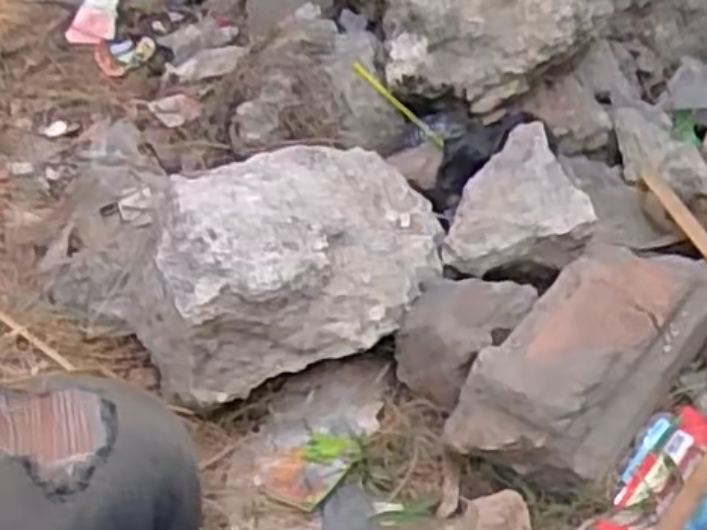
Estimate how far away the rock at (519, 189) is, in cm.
112.9
